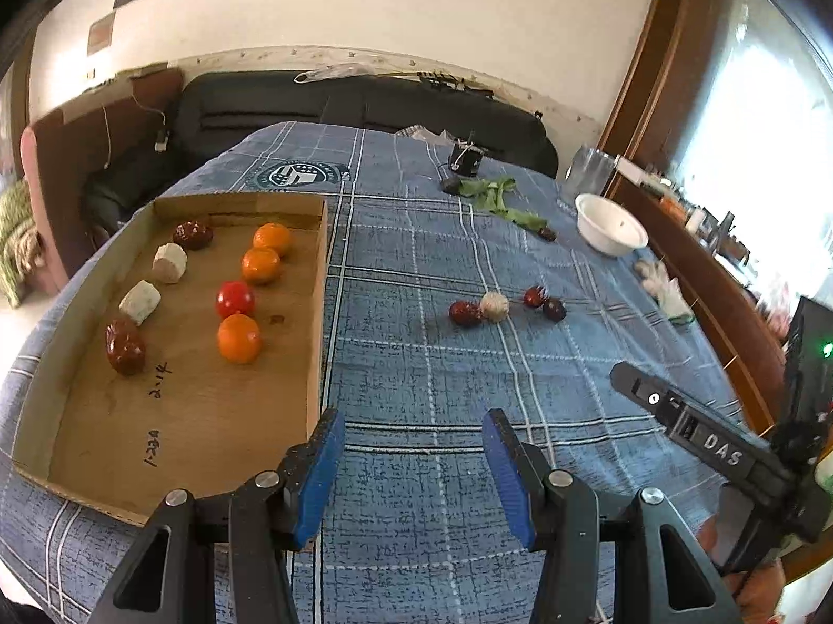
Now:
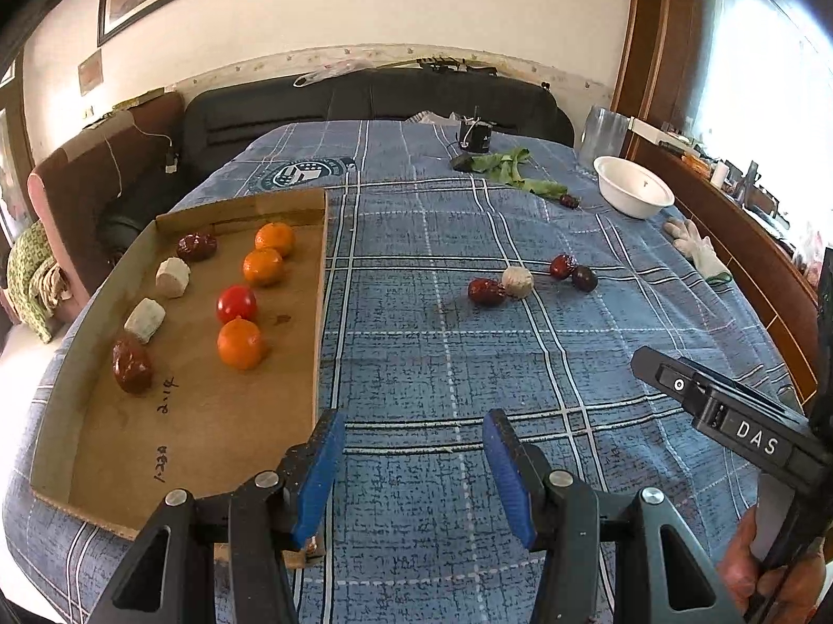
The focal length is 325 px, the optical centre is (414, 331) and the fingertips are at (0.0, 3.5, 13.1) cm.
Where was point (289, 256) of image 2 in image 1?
[285, 258]
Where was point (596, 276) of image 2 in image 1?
[565, 308]
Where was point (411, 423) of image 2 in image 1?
[394, 426]
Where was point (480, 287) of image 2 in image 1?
[462, 309]
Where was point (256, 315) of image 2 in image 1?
[253, 312]
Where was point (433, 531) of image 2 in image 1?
[412, 523]
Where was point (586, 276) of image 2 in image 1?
[557, 307]
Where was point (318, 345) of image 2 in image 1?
[318, 350]
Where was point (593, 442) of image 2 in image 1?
[553, 455]
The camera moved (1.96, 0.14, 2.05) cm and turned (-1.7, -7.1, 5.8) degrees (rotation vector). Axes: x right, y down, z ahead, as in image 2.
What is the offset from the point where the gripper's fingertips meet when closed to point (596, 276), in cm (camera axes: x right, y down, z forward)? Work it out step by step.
In image 1: (565, 308)
Lens distortion: too large to triangulate
Depth by eye ≈ 26.3 cm
Right of the camera ≈ 16.9 cm
Down from the camera ≈ -5.0 cm
Offset = (right, down, depth) − fingertips = (16.9, -5.0, 26.3) − (0.0, 3.5, 13.1) = (16.9, -8.5, 13.2) cm
Between the fingers? no
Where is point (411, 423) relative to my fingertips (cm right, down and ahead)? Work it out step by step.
In image 1: (394, 426)
Lens distortion: small
Without the rotation = (394, 426) rotated by (1.7, 7.1, -5.8) degrees = (443, 415)
Parallax in x = 443 − 411 = 32 px
Pixels from centre = 443 − 414 = 29 px
Depth = (focal length × move right − pixels from centre × move ahead) / parallax = (325 × 1.96 − 29 × 2.05) / 32 = (637 − 59.45) / 32 = 577.55 / 32 = 18.0 cm
Right of the camera ≈ -0.2 cm
Down from the camera ≈ 5.3 cm
Offset = (right, down, depth) − fingertips = (-0.2, 5.3, 18.0) − (0.0, 3.5, 13.1) = (-0.2, 1.8, 4.9) cm
Between the fingers? no
